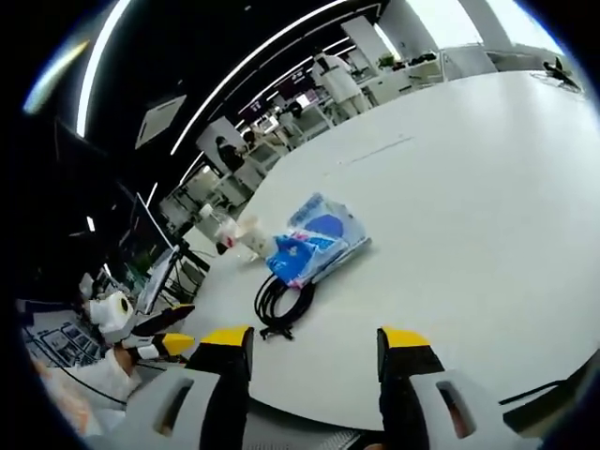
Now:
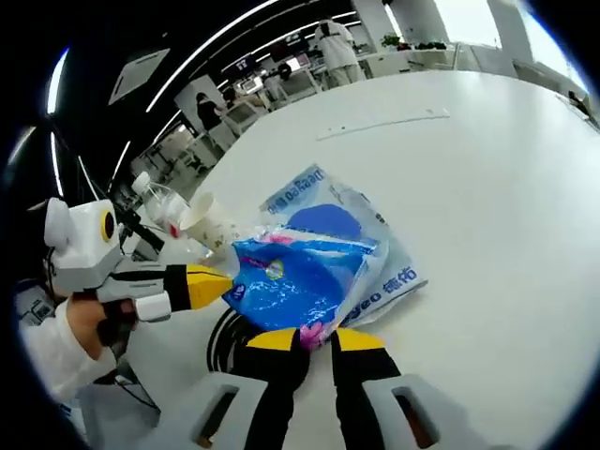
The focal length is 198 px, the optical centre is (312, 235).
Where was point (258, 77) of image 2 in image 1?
[273, 115]
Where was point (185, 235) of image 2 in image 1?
[239, 242]
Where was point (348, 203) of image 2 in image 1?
[336, 212]
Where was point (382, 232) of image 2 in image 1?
[352, 222]
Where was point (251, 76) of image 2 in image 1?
[266, 114]
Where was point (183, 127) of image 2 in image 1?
[207, 168]
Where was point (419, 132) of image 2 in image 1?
[389, 157]
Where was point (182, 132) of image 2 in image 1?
[206, 173]
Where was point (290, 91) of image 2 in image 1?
[304, 128]
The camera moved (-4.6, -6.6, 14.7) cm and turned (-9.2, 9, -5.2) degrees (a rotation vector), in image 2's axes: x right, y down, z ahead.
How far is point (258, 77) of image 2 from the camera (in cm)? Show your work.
Same point in image 1: (273, 115)
Lens distortion: too large to triangulate
Depth by eye ≈ 254.2 cm
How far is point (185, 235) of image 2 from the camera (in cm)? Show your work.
Same point in image 1: (239, 242)
Lens distortion: too large to triangulate
Depth by eye ≈ 25.3 cm
